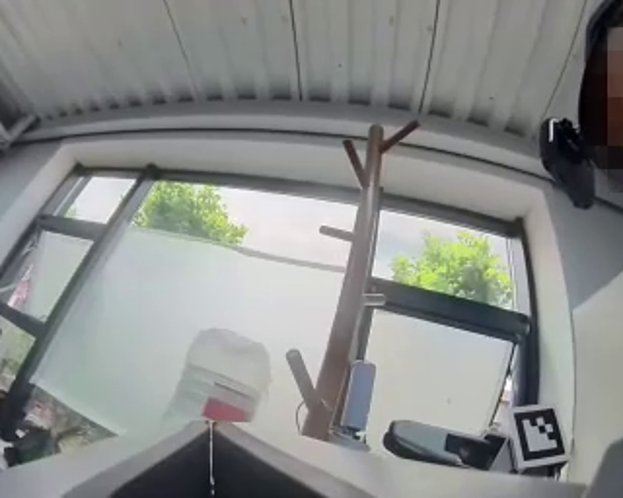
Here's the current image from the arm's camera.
Give me the direct distance from the point at [345, 20] to the point at [65, 279]. In meters, please. -> A string stretched from the point at [345, 20] to the point at [65, 279] would measure 2.51 meters.
Give me the direct distance from the point at [328, 158] to the point at [109, 78]. In meters, please. -> A string stretched from the point at [328, 158] to the point at [109, 78] would measure 1.85 meters.
Give me the direct distance from the point at [32, 189] to the point at [462, 279]. In meters, please. -> A string stretched from the point at [32, 189] to the point at [462, 279] would measure 3.32 meters.
Would you say the point at [109, 78] is behind the point at [345, 20], depth-wise, from the camera's view? -> yes
Estimate depth: the point at [462, 279]. In meters, please. -> Seen from the camera, the point at [462, 279] lies at a depth of 1.74 meters.
How far into the scene is the point at [65, 279], counting from the camera (meters)? -> The distance from the camera to the point at [65, 279] comes out to 1.66 meters.
Quick one: depth of the point at [402, 209] (meters)? -> Measured from the camera, the point at [402, 209] is 1.97 meters away.
